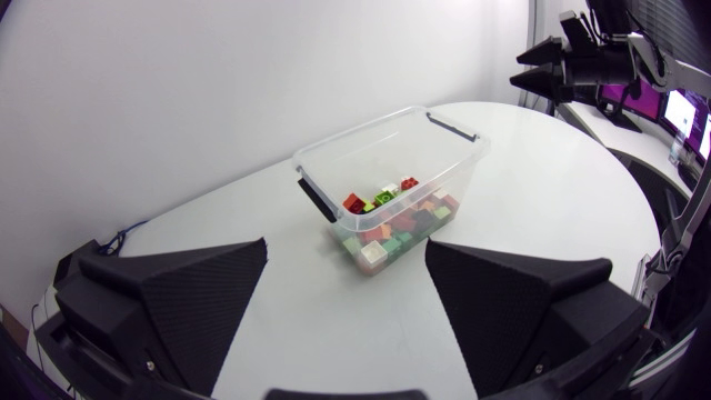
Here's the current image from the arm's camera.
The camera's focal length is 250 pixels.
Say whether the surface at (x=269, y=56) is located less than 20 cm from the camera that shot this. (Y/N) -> N
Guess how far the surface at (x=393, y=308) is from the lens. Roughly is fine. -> 35 cm
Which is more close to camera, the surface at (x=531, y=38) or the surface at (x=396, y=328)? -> the surface at (x=396, y=328)
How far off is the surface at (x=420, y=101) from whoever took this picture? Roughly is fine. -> 86 cm
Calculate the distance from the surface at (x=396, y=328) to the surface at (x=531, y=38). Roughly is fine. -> 109 cm
